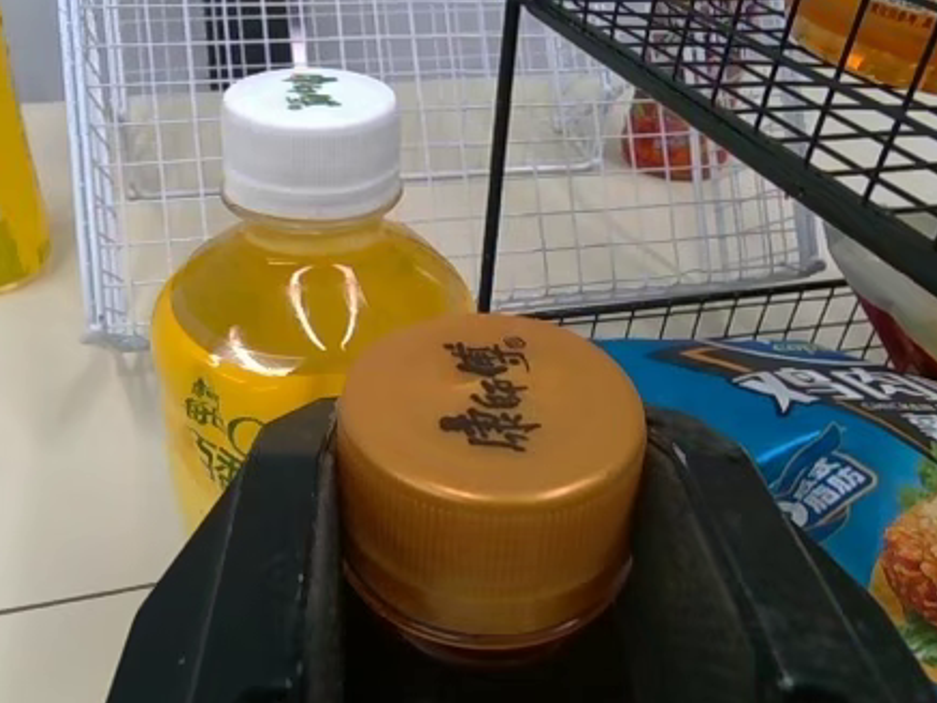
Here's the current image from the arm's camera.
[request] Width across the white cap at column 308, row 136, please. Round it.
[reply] 3 centimetres.
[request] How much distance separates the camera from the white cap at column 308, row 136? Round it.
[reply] 13 centimetres.
